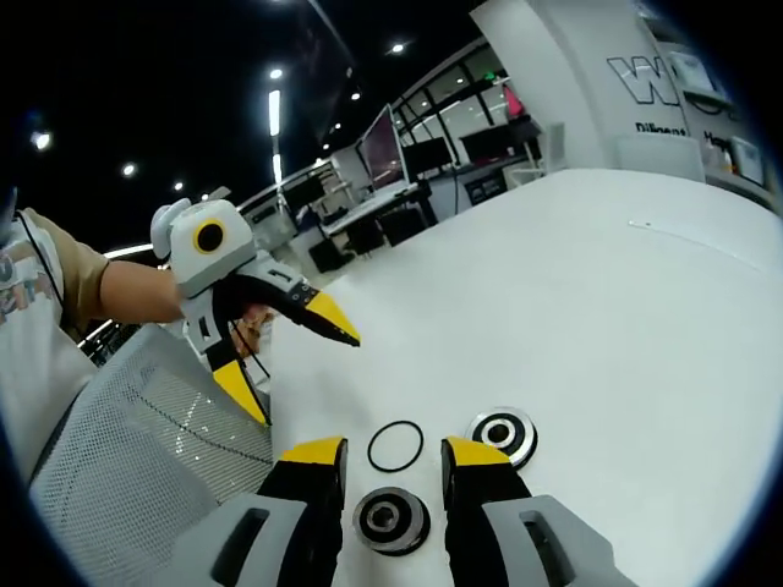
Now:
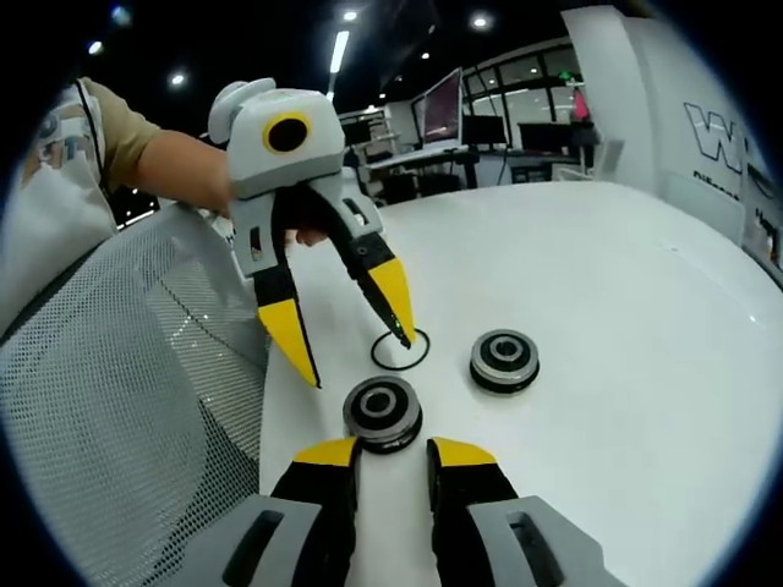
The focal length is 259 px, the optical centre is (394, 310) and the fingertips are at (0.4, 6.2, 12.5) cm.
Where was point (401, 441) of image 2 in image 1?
[411, 544]
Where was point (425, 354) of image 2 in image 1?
[419, 449]
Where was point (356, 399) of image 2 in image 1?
[362, 515]
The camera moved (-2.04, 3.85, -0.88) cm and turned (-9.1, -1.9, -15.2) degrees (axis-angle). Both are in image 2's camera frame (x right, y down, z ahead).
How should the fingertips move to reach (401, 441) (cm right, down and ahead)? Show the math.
Same point in image 1: (411, 544)
Lens distortion: too large to triangulate
Depth ≈ 11.9 cm
Right of the camera ≈ 0.4 cm
Down from the camera ≈ 6.6 cm
Offset = (right, down, depth) - fingertips = (0.4, 6.6, 11.9) - (0.4, 6.2, 12.5) = (0.0, 0.4, -0.6) cm
Between the fingers? yes
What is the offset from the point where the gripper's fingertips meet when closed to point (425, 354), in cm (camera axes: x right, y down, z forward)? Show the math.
Same point in image 1: (419, 449)
Lens distortion: too large to triangulate
Depth ≈ 17.8 cm
Right of the camera = (x - centre x) × depth / focal length = (425 - 394) × 17.8 / 259 = 2.1 cm
Down from the camera = (y - centre y) × depth / focal length = (354 - 310) × 17.8 / 259 = 3.0 cm
Offset = (right, down, depth) - fingertips = (2.1, 3.0, 17.8) - (0.4, 6.2, 12.5) = (1.7, -3.2, 5.3) cm
Between the fingers? no
